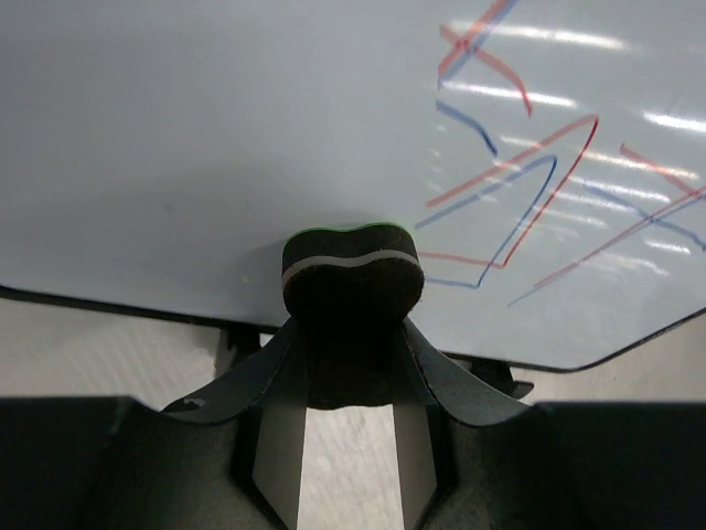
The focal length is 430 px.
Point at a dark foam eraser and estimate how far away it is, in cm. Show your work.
Pixel: (344, 276)
Opposite edges: (282, 274), (423, 274)
Size in the image = 423 − 282 = 141 px
Physical size ≈ 3.9 cm
Depth = focal length × physical size ÷ size in the image = 430 × 3.9 ÷ 141 = 11.9 cm
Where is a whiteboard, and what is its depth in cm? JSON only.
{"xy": [479, 107], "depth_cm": 10.1}
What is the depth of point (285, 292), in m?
0.119
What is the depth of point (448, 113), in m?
0.102
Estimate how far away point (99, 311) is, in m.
0.154
